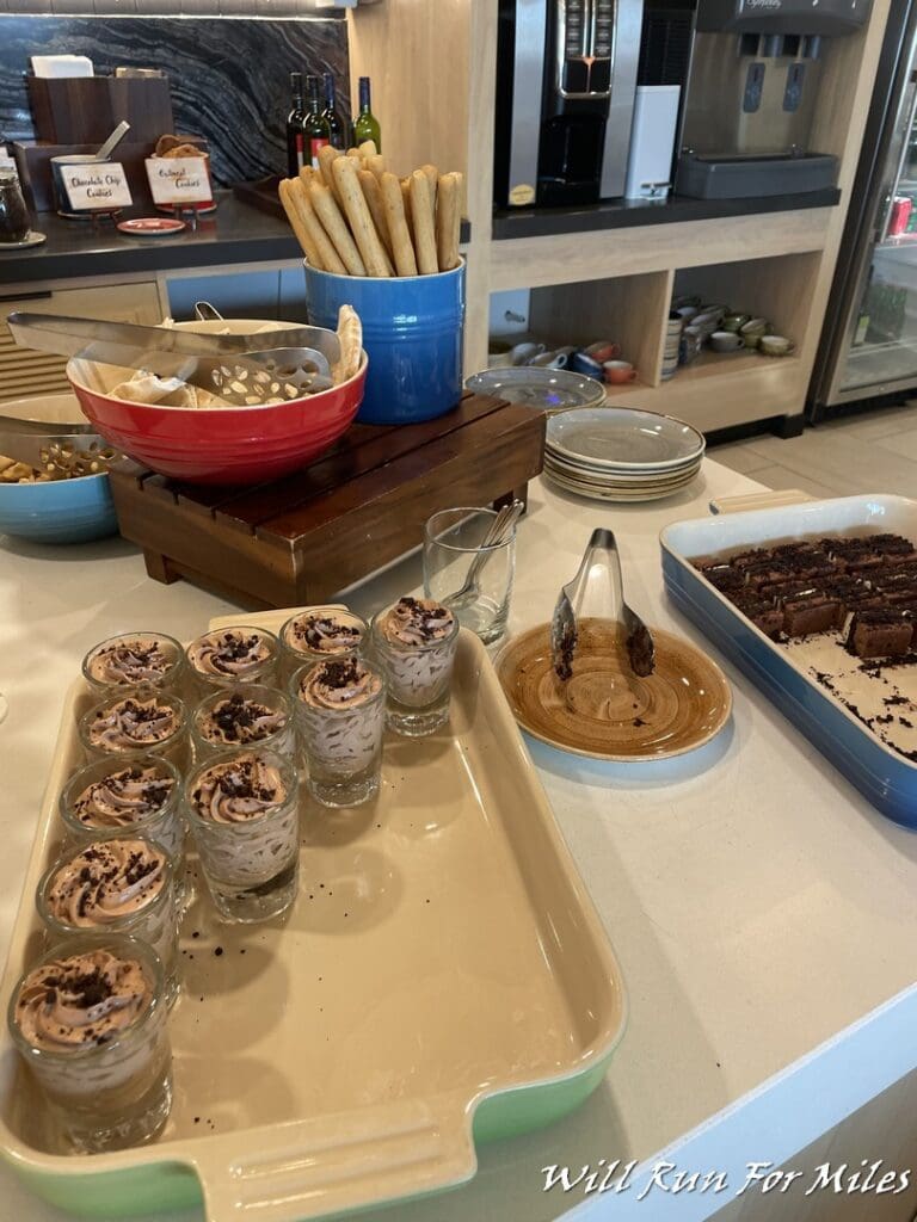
How far away from the viewer does the blue ceramic pot @ [400, 339] sit (cm)? -> 121.0 centimetres
how far is the red ceramic bowl @ [216, 430] from the wooden box @ [332, 505] in real life
[cm] -> 11.4 centimetres
For the red ceramic bowl @ [216, 430] and the spot at [308, 997], which is farther from the camera? -> The red ceramic bowl @ [216, 430]
Find the depth of the metal serving tong @ [194, 355]. [cm] -> 114.5 centimetres
What's the distance to the wooden box @ [332, 505] from the camera position (cm)? -> 110.5 centimetres
